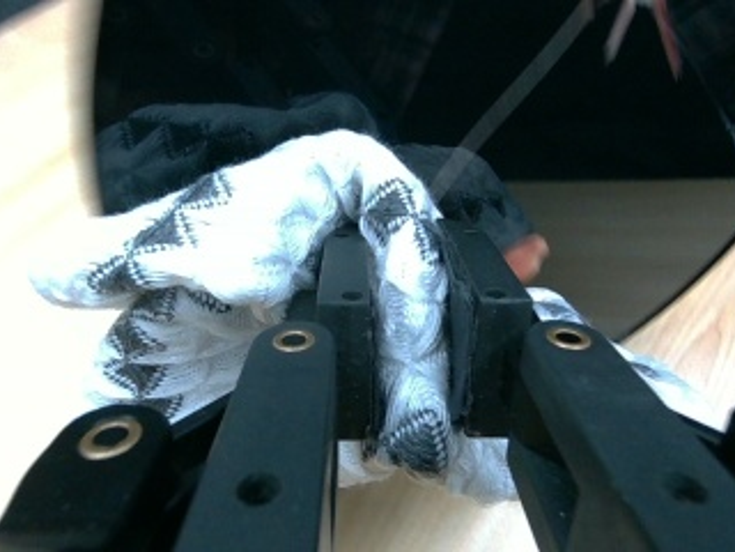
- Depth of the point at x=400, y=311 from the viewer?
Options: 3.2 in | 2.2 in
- 3.2 in
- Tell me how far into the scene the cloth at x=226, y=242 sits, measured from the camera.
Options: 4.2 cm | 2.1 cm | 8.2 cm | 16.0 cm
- 8.2 cm
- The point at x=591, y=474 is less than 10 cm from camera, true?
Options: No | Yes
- Yes
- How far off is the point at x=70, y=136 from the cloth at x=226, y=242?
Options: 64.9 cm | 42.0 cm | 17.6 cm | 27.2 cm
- 27.2 cm
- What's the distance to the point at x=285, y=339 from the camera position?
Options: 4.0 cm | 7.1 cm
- 7.1 cm
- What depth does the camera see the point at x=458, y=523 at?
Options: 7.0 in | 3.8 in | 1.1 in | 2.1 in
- 7.0 in
